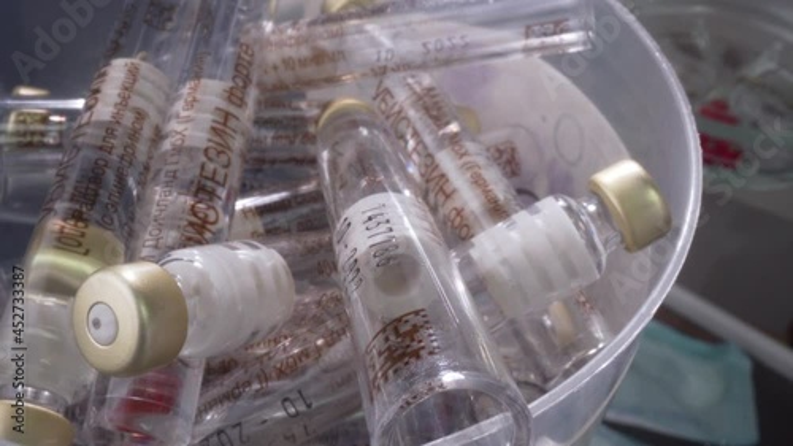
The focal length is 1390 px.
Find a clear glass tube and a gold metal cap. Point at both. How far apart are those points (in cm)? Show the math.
Clear glass tube: at (486, 273), depth ≈ 10.8 cm
Gold metal cap: at (130, 319), depth ≈ 9.2 cm
Gap across the image ≈ 2.5 cm
Depth gap = 10.8 - 9.2 = 1.6 cm
Total distance = √(gap across the image² + depth gap²) = √(2.5² + 1.6²) = 3.0 cm
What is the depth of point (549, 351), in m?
0.12
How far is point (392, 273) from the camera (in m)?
0.10
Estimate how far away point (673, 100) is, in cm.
11.5
